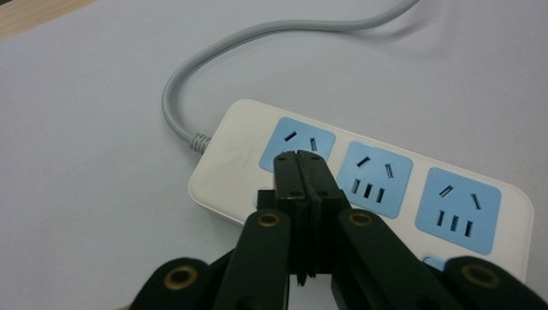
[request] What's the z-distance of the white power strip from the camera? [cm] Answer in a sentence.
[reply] Looking through the camera, the white power strip is about 13.7 cm away.
